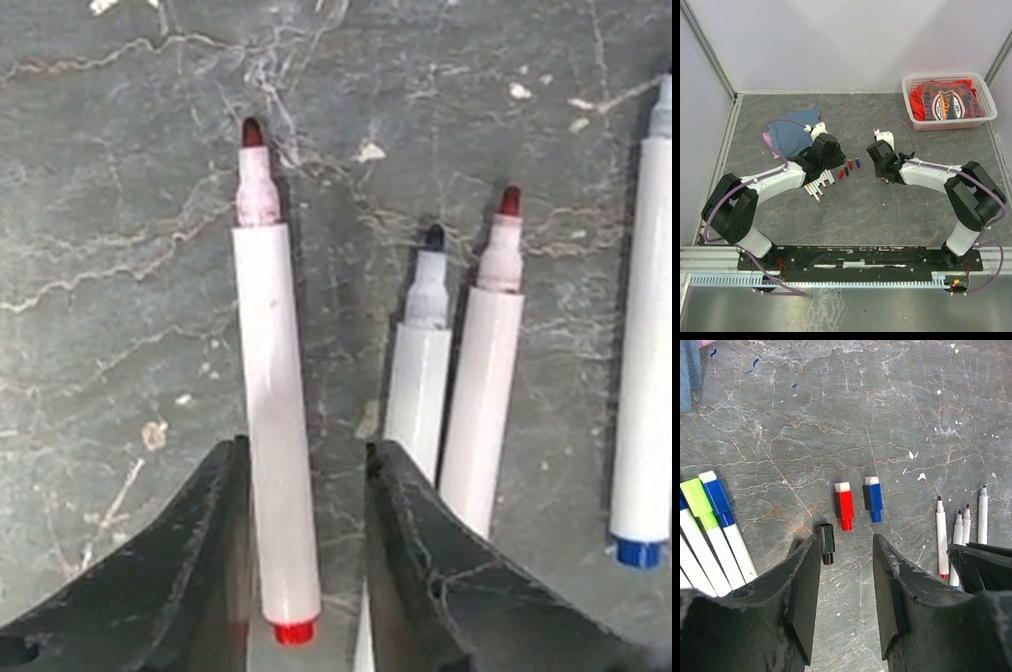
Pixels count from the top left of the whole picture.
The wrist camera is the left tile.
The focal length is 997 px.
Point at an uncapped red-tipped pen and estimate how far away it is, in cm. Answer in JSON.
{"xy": [270, 360], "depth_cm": 16.2}
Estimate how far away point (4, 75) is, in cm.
15.8
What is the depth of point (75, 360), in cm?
16.7
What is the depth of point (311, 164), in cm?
16.3
